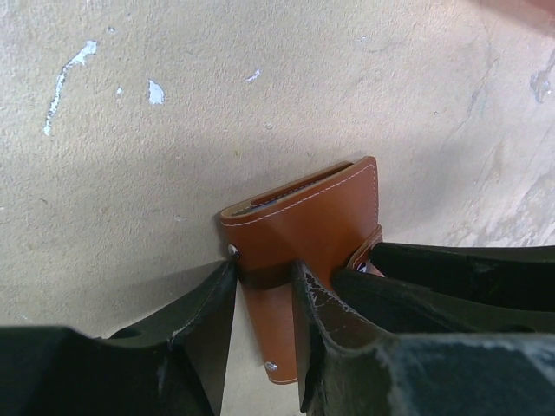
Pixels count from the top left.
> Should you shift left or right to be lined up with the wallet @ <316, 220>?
Right.
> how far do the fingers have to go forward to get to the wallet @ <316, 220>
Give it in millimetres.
15 mm.
